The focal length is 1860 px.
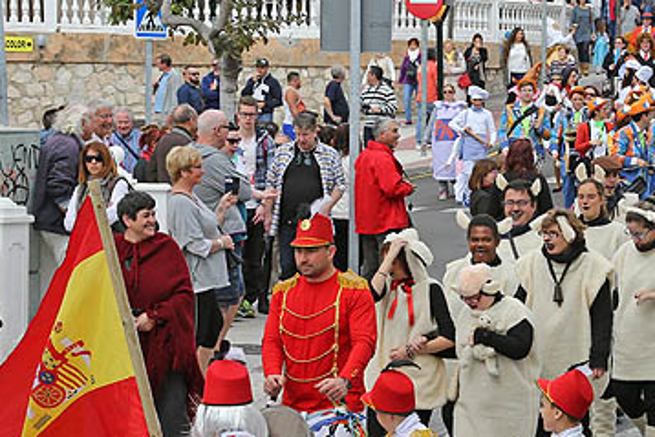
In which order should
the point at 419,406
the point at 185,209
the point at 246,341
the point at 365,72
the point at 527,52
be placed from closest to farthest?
1. the point at 419,406
2. the point at 185,209
3. the point at 246,341
4. the point at 365,72
5. the point at 527,52

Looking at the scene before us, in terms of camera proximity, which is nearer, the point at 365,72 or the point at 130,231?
the point at 130,231

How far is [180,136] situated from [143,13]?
32.3 feet

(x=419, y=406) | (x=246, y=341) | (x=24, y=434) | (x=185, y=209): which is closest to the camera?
(x=24, y=434)

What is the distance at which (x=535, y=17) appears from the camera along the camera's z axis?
140 ft

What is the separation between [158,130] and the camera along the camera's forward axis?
18.2 metres

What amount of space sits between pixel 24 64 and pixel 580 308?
82.5 feet

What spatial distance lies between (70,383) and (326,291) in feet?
5.97

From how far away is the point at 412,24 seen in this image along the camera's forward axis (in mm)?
37378

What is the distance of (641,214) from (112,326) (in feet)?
14.4

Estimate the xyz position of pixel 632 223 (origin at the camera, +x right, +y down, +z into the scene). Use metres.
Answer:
(1.88, 0.03, 11.40)

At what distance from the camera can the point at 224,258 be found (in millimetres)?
13615

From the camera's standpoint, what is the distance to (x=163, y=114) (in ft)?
83.8

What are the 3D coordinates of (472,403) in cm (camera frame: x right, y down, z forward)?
(78, 99, 992)

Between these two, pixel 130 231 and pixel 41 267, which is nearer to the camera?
pixel 130 231

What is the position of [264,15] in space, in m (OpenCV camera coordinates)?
(-1.17, -3.80, 35.02)

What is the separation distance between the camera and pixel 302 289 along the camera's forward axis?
9.34 meters

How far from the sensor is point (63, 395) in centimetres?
782

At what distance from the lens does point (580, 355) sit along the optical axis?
35.6 feet

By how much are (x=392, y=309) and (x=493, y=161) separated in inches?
198

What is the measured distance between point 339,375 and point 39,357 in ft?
6.09

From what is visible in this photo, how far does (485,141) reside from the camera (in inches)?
943
